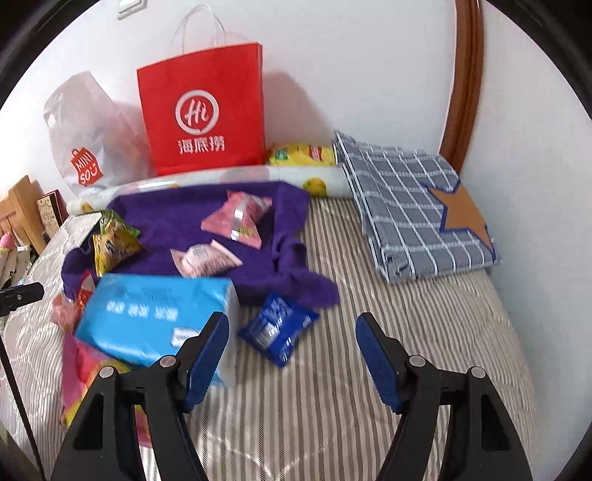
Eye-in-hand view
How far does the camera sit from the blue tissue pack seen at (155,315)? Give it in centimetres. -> ~15.5 cm
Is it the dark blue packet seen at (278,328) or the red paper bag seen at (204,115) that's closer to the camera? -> the dark blue packet
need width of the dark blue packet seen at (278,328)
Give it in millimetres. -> ~45 mm
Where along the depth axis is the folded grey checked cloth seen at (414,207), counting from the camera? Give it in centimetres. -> ~32.3 cm
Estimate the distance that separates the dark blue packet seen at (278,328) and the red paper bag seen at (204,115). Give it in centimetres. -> ~36.0 cm
